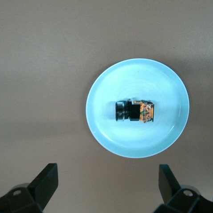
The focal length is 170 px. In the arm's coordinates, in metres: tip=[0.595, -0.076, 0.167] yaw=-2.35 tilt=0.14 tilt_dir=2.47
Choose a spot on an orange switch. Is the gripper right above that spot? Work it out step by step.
Orange switch: pixel (136, 111)
Going straight down, the gripper lands at: (112, 121)
Gap right in the image: about 0.043 m
Gap up in the image: about 0.024 m
Image right, in the arm's axes = (cos(yaw), sin(yaw)) = (cos(-2.35), sin(-2.35)) = (-0.703, -0.711)
Image up, in the arm's axes = (-sin(yaw), cos(yaw)) = (0.711, -0.703)
Move = gap right * image right + gap up * image up = 0.043 * (-0.703, -0.711) + 0.024 * (0.711, -0.703) = (-0.013, -0.047) m
New position = tip + move = (0.595, -0.076) + (-0.013, -0.047) = (0.582, -0.123) m
Distance to move = sqrt((-0.013)^2 + (-0.047)^2) = 0.049 m
Lined up (within 0.02 m)? 0.049 >= 0.02, so no
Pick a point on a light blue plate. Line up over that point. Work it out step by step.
Light blue plate: pixel (109, 88)
Going straight down, the gripper lands at: (112, 121)
Gap right in the image: about -0.003 m
Gap up in the image: about 0.062 m
Image right, in the arm's axes = (cos(yaw), sin(yaw)) = (cos(-2.35), sin(-2.35)) = (-0.703, -0.711)
Image up, in the arm's axes = (-sin(yaw), cos(yaw)) = (0.711, -0.703)
Move = gap right * image right + gap up * image up = -0.003 * (-0.703, -0.711) + 0.062 * (0.711, -0.703) = (0.046, -0.041) m
New position = tip + move = (0.595, -0.076) + (0.046, -0.041) = (0.641, -0.117) m
Distance to move = sqrt(0.046^2 + (-0.041)^2) = 0.062 m
Lined up before the move (within 0.02 m)? 0.062 >= 0.02, so no
